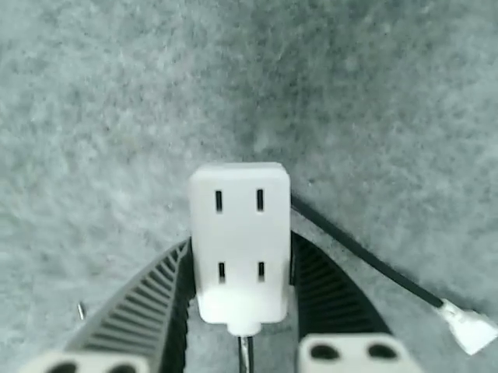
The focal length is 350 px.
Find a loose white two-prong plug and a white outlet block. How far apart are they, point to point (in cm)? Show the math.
Loose white two-prong plug: at (471, 330), depth: about 19.3 cm
White outlet block: at (240, 234), depth: about 11.5 cm
Gap across the image: about 14.1 cm
Depth gap = 19.3 - 11.5 = 7.8 cm
Distance = sqrt(gap across the image^2 + depth gap^2) = sqrt(14.1^2 + 7.8^2) = 16.1 cm
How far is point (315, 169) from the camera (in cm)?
15.8
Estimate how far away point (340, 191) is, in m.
0.163
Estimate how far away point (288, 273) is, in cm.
11.9
